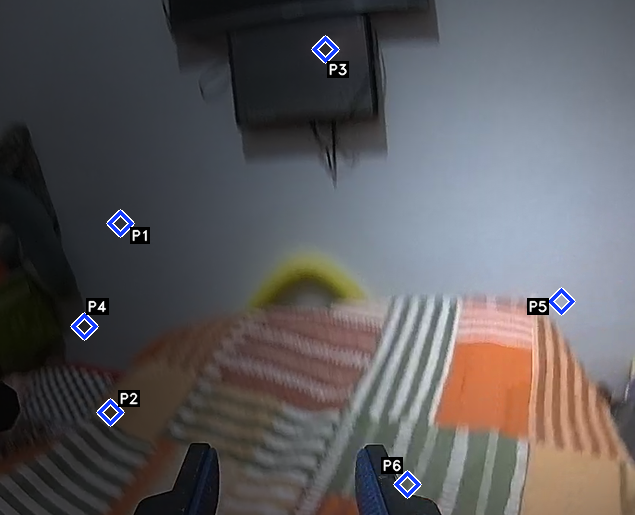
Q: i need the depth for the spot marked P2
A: Roughly 51 cm.
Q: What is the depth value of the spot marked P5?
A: Maybe 129 cm.
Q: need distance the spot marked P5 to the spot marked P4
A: Approximately 167 cm.
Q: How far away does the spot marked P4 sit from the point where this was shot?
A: About 163 cm.
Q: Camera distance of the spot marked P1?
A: Around 149 cm.
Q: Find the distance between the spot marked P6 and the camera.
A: It's about 42 cm away.
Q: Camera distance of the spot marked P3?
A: About 117 cm from the camera.
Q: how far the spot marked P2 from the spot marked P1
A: That's roughly 110 cm.
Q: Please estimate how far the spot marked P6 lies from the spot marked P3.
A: I'd say 108 cm.
